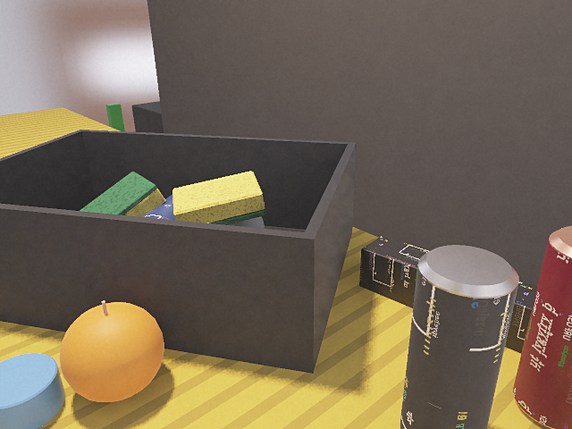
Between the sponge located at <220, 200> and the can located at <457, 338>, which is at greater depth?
The sponge is more distant.
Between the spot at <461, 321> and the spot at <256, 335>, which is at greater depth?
The spot at <256, 335> is more distant.
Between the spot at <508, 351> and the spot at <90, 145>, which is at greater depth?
The spot at <90, 145> is more distant.
